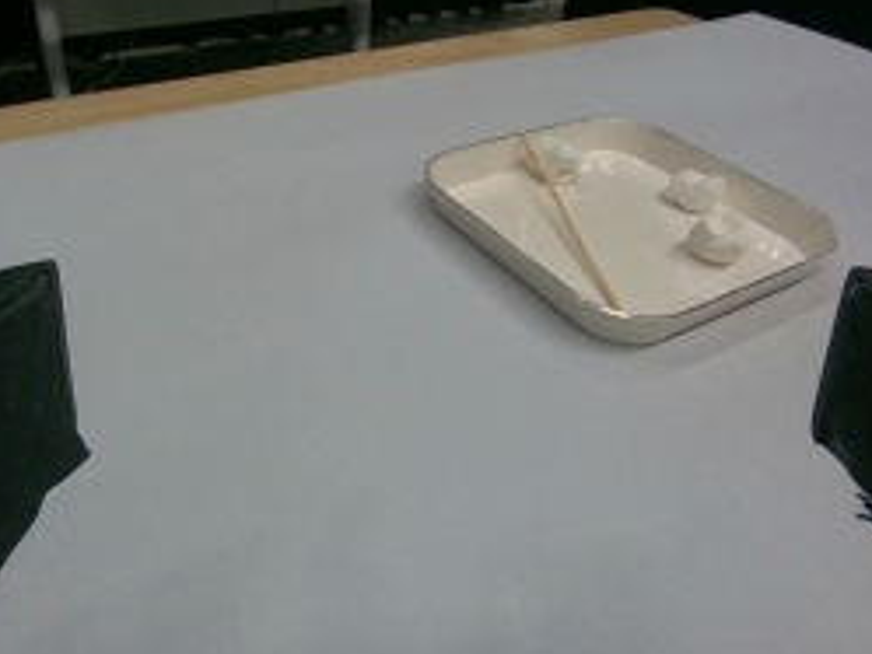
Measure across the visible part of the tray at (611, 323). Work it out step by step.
True size ≈ 15.9 cm
Edges: (457, 148), (761, 299)
Size in the image = √((761 − 457)² + (299 − 148)²) = 339 px
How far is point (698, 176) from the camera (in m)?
0.383
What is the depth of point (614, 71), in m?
0.546
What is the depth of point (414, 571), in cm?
21.2
